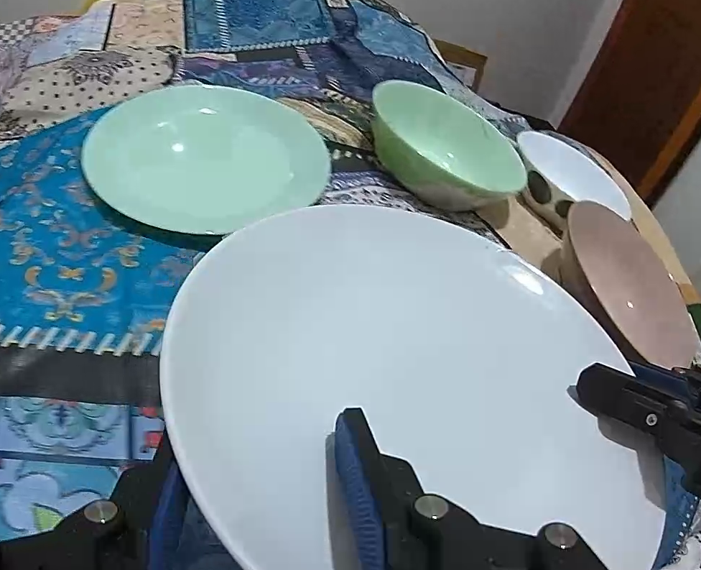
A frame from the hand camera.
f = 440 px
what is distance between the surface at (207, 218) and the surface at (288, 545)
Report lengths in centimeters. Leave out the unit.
22
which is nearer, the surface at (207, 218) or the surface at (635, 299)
surface at (207, 218)
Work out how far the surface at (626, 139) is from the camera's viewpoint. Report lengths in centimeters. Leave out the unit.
179
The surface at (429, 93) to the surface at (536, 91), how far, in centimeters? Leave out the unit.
214
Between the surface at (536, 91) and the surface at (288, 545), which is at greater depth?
surface at (536, 91)
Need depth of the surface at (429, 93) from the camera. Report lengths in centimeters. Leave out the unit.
39
